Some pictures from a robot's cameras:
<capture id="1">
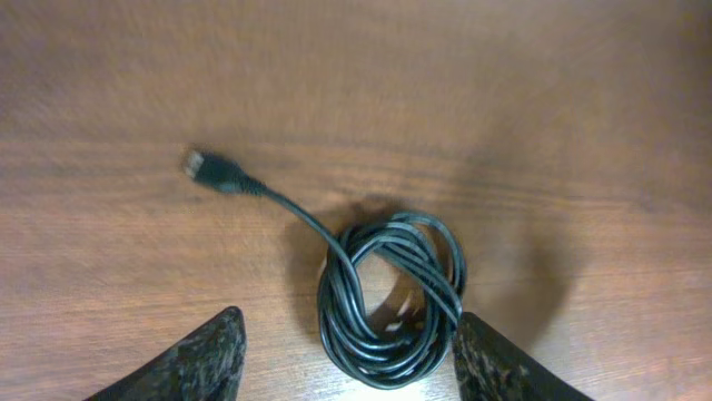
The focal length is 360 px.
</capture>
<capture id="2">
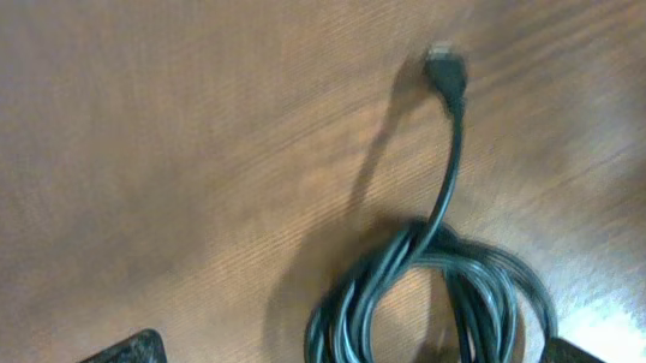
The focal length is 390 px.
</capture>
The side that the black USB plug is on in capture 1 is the left.
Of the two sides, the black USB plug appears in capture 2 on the right.
